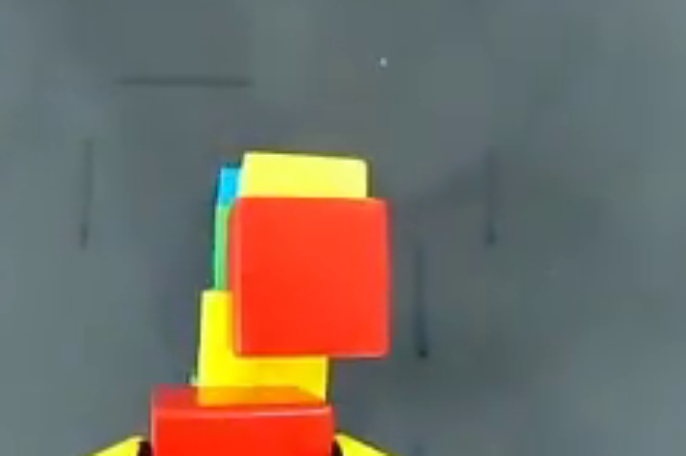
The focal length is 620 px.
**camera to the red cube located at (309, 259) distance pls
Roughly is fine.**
Depth: 0.11 metres.

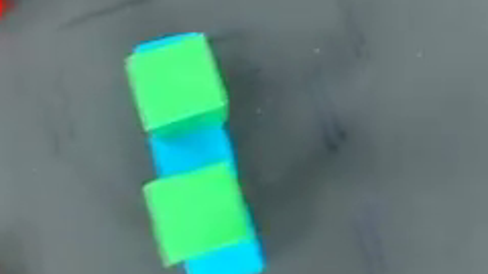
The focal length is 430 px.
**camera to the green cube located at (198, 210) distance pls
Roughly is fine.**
Depth: 0.15 metres.

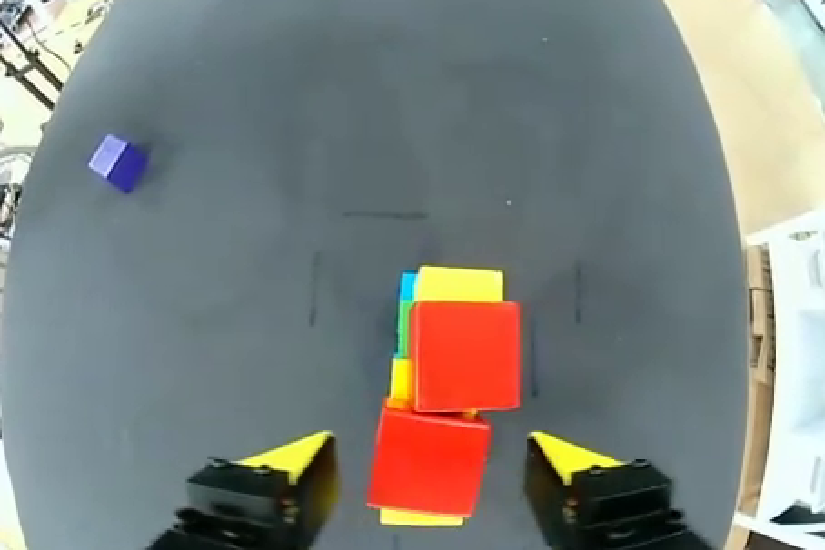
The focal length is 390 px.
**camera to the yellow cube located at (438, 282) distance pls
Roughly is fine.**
Depth: 0.13 metres.

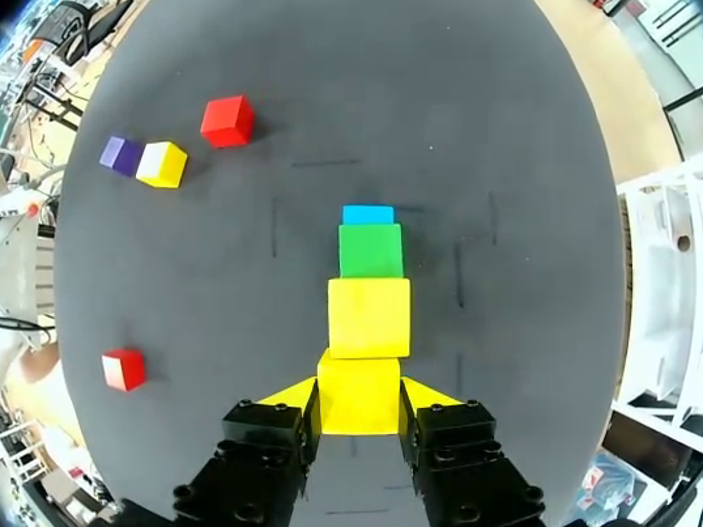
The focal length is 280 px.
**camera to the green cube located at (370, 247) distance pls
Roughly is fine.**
Depth: 0.13 metres.

